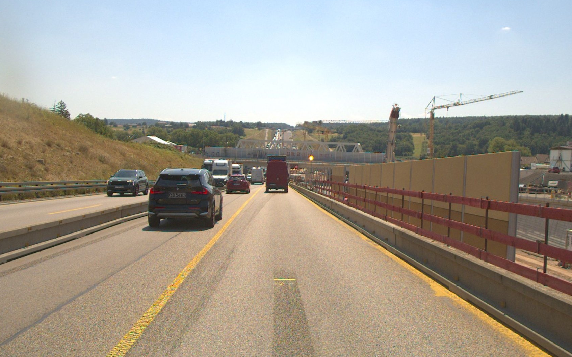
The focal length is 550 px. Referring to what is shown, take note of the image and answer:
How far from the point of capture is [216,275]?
8.29 meters

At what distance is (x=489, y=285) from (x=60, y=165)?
4698cm

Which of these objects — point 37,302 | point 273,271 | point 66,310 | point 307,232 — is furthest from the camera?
point 307,232

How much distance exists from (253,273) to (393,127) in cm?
6104

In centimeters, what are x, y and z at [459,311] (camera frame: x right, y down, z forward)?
(200, 147, 629)

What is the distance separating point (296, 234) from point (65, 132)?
5555 cm

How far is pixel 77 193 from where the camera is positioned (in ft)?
117

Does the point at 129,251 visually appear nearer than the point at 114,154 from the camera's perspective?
Yes

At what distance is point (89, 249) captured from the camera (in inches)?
431

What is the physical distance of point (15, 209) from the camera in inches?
847

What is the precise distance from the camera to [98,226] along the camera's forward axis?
14132 millimetres

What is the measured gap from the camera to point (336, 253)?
10.7 metres

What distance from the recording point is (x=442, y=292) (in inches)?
287

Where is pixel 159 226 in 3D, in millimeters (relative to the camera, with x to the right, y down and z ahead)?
(-3610, 1314, 15581)

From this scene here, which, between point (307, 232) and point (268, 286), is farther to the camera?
point (307, 232)

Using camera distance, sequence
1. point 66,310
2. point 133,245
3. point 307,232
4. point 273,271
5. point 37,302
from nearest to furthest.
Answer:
point 66,310
point 37,302
point 273,271
point 133,245
point 307,232

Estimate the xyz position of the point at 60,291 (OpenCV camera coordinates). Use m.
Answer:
(-2.89, 1.39, 7.03)

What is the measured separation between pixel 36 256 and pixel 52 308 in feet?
13.5

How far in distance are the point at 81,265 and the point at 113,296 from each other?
2.48 metres

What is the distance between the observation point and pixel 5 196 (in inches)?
1026

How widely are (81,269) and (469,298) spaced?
5767 millimetres

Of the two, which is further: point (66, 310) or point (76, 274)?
point (76, 274)

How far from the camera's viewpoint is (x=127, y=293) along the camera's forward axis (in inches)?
275
